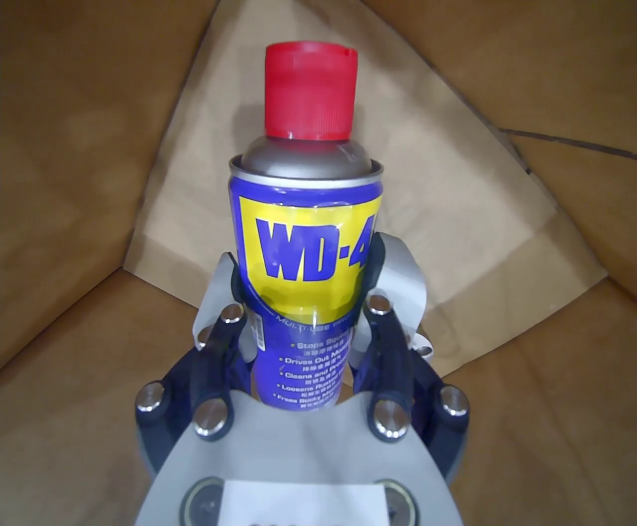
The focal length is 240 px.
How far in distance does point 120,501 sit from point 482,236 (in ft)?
0.787

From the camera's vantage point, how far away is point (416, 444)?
0.177ft

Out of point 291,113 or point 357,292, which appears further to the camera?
point 357,292

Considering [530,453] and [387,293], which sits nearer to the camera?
[387,293]

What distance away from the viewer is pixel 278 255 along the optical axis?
0.278 feet

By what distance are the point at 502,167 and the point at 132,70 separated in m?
0.177

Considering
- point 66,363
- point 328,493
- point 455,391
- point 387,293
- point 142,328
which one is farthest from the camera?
point 142,328

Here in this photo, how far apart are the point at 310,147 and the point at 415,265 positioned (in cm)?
6.1

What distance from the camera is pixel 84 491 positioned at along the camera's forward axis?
3.70 inches

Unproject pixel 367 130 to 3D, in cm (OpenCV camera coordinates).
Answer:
(3.0, -6.3, 12.0)

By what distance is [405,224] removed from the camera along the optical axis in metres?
0.144

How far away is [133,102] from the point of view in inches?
3.62

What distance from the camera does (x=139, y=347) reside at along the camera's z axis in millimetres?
152

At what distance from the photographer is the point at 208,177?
0.454 feet

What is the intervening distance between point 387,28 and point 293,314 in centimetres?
13.0

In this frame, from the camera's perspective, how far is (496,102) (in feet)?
0.296

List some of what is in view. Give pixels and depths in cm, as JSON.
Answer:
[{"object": "spray can", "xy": [304, 234], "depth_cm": 7.9}, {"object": "box", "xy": [74, 149], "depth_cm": 8.0}]

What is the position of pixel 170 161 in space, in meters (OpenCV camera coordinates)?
(-0.079, -0.053, 0.134)
